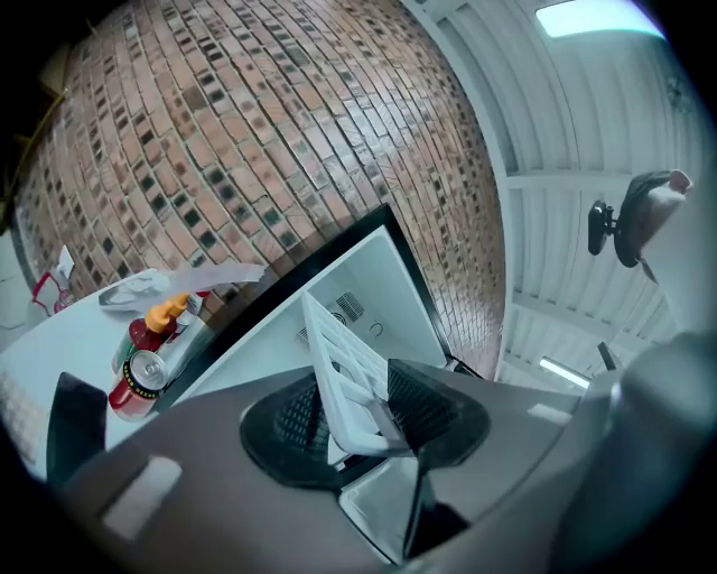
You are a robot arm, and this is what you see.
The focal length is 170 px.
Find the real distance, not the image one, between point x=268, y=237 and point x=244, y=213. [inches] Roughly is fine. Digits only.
4
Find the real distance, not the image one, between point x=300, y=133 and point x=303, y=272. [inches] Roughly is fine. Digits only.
20
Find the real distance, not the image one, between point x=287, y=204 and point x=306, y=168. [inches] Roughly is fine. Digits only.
5
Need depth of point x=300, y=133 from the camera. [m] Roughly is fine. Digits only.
0.39
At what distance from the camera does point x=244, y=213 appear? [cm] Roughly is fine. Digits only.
40
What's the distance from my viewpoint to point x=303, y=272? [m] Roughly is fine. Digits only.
0.18
